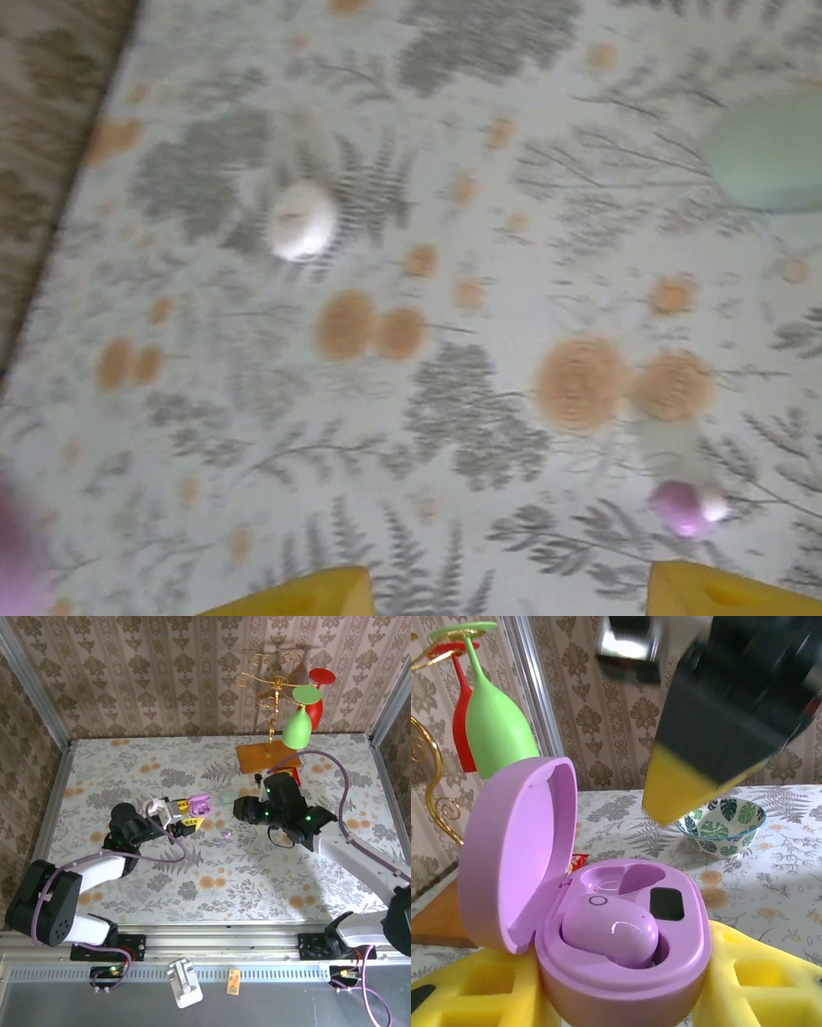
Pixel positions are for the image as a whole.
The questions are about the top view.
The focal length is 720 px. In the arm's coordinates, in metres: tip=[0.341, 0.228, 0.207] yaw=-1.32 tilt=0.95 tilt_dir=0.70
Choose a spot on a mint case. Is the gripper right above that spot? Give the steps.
Mint case: at (792, 150)
Going straight down, the gripper lands at: (797, 604)
Error right in the picture ≈ 0.030 m
Error up in the picture ≈ 0.157 m
Picture right, in the arm's axes = (cos(yaw), sin(yaw)) = (cos(-1.32), sin(-1.32)) = (0.248, -0.969)
Picture up, in the arm's axes = (-sin(yaw), cos(yaw)) = (0.969, 0.248)
Move = error right × picture right + error up × picture up = 0.030 × (0.248, -0.969) + 0.157 × (0.969, 0.248) = (0.160, 0.010) m
New position = tip + move = (0.341, 0.228) + (0.160, 0.010) = (0.501, 0.238) m
Length of the move = √(0.160² + 0.010²) = 0.160 m
Lined up (within 0.02 m)? 0.160 ≥ 0.02, so no
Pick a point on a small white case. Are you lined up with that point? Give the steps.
Small white case: at (302, 221)
Going straight down, the gripper lands at: (797, 604)
Error right in the picture ≈ -0.226 m
Error up in the picture ≈ 0.209 m
Picture right, in the arm's axes = (cos(yaw), sin(yaw)) = (cos(-1.32), sin(-1.32)) = (0.248, -0.969)
Picture up, in the arm's axes = (-sin(yaw), cos(yaw)) = (0.969, 0.248)
Move = error right × picture right + error up × picture up = -0.226 × (0.248, -0.969) + 0.209 × (0.969, 0.248) = (0.146, 0.271) m
New position = tip + move = (0.341, 0.228) + (0.146, 0.271) = (0.487, 0.499) m
Length of the move = √(0.146² + 0.271²) = 0.308 m
Lined up (within 0.02 m)? 0.308 ≥ 0.02, so no
